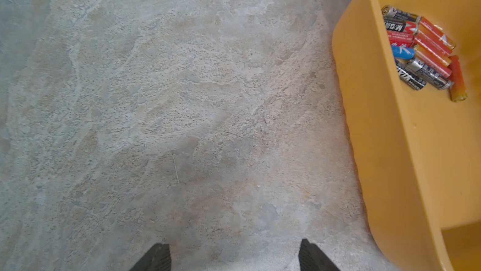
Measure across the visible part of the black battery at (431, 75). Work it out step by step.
Physical span ≈ 4.8 cm
Edge pixels: (407, 61), (450, 86)
Span in the image = √((450 − 407)² + (86 − 61)²) = 50 px
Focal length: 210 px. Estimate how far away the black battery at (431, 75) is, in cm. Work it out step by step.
Distance from the camera = focal length × physical span / span in the image = 210 × 4.8 / 50 = 20.2 cm
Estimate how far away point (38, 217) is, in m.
0.14
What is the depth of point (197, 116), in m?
0.17
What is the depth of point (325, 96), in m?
0.19
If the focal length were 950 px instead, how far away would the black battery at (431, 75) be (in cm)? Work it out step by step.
Distance from the camera = focal length × physical span / span in the image = 950 × 4.8 / 50 = 91.2 cm
